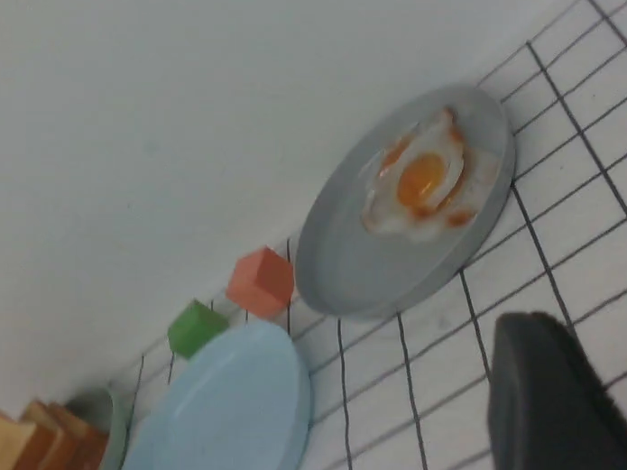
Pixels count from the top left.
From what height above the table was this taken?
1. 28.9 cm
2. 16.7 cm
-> 1
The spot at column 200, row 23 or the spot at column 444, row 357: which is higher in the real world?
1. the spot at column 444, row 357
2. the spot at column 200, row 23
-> 2
